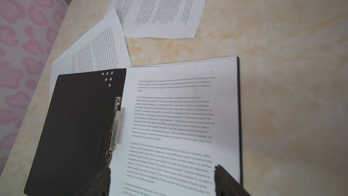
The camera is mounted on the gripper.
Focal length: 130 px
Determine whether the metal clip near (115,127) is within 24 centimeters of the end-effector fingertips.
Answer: yes
